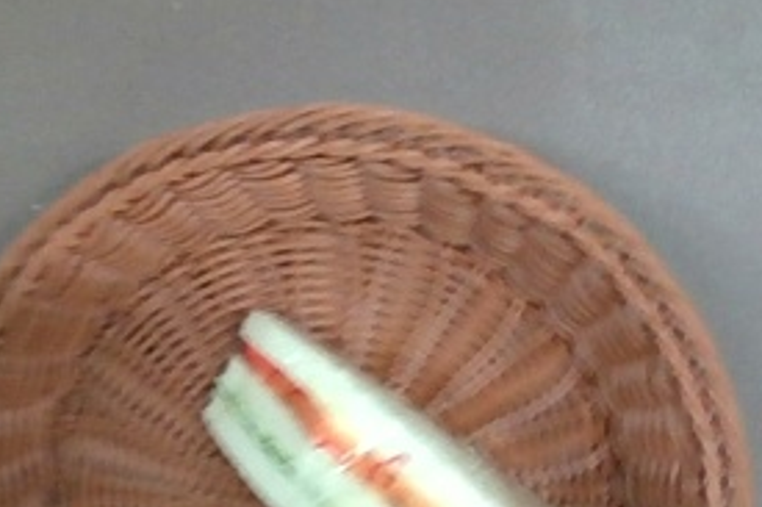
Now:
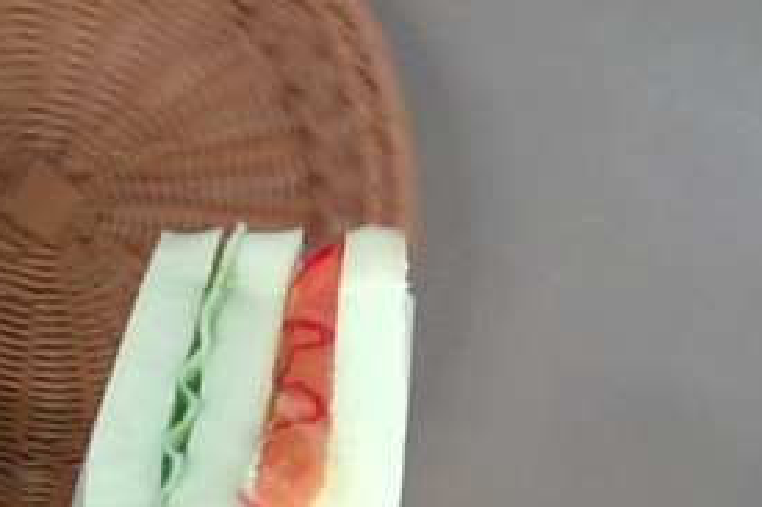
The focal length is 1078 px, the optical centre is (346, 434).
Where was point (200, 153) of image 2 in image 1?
[464, 401]
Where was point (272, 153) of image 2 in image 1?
[540, 374]
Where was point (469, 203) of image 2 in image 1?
[745, 341]
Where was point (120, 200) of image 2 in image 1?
hidden
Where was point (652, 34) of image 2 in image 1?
out of view
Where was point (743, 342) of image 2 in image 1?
out of view
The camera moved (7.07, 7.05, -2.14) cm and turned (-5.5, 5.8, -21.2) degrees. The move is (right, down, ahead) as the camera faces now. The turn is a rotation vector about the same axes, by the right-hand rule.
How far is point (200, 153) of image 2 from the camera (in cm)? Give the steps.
In image 1: (464, 401)
Lens distortion: small
Without the rotation = (464, 401) rotated by (5.5, -5.8, 21.2) degrees = (380, 325)
Shift in x = 380 - 200 = 180 px
Pixels from centre = 380 - 346 = 34 px
Depth = (focal length * move right - pixels from centre * move ahead) / shift = (1078 * 7.07 - 34 * (-2.14)) / 180 = (7621.46 - (-72.76)) / 180 = 7694.22 / 180 = 42.7 cm
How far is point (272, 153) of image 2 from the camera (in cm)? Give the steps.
In image 1: (540, 374)
Lens distortion: small
Without the rotation = (540, 374) rotated by (5.5, -5.8, 21.2) degrees = (460, 327)
Shift in x = 460 - 272 = 188 px
Pixels from centre = 460 - 346 = 114 px
Depth = (focal length * move right - pixels from centre * move ahead) / shift = (1078 * 7.07 - 114 * (-2.14)) / 188 = (7621.46 - (-243.96)) / 188 = 7865.42 / 188 = 41.8 cm
